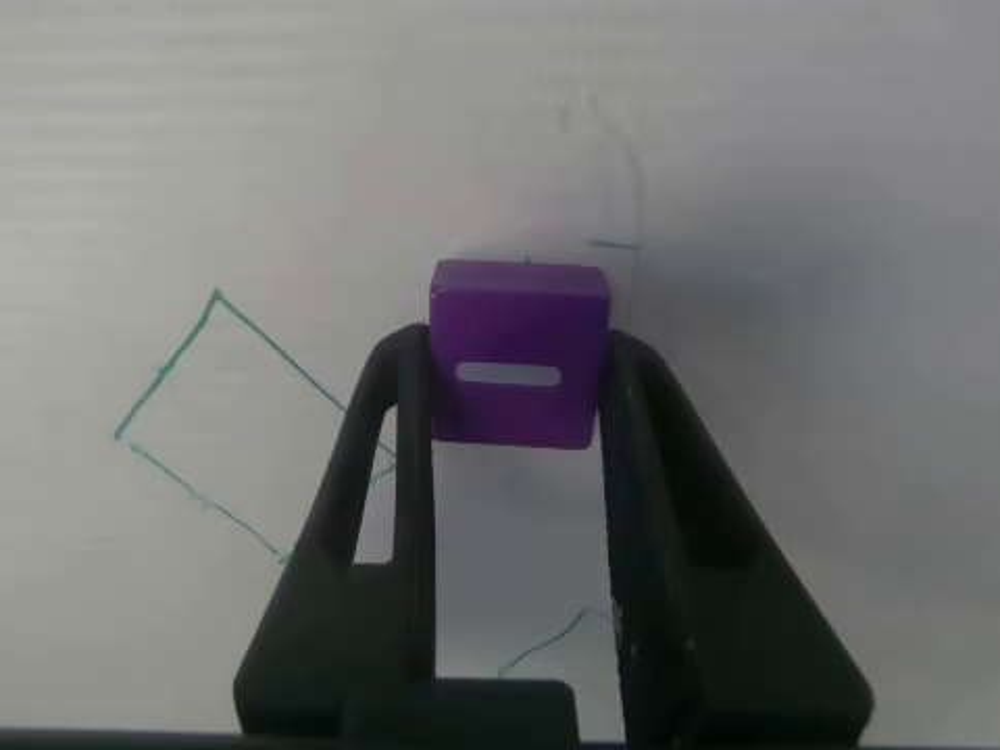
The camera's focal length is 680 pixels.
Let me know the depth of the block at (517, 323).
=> about 11.2 centimeters
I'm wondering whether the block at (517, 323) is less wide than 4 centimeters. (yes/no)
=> yes
